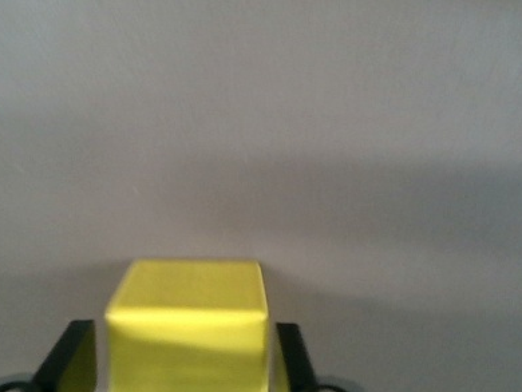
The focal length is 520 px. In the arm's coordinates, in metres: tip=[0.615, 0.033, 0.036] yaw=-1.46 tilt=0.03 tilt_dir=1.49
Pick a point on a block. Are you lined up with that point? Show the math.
Block: pixel (190, 376)
Going straight down, the gripper lands at: (187, 351)
Error right in the image ≈ 0.002 m
Error up in the image ≈ -0.003 m
Image right, in the arm's axes = (cos(yaw), sin(yaw)) = (cos(-1.46), sin(-1.46)) = (0.111, -0.994)
Image up, in the arm's axes = (-sin(yaw), cos(yaw)) = (0.994, 0.111)
Move = error right * image right + error up * image up = 0.002 * (0.111, -0.994) + (-0.003) * (0.994, 0.111) = (-0.003, -0.002) m
New position = tip + move = (0.615, 0.033) + (-0.003, -0.002) = (0.612, 0.031) m
Distance to move = sqrt((-0.003)^2 + (-0.002)^2) = 0.004 m
Lined up (within 0.02 m)? 0.004 < 0.02, so yes
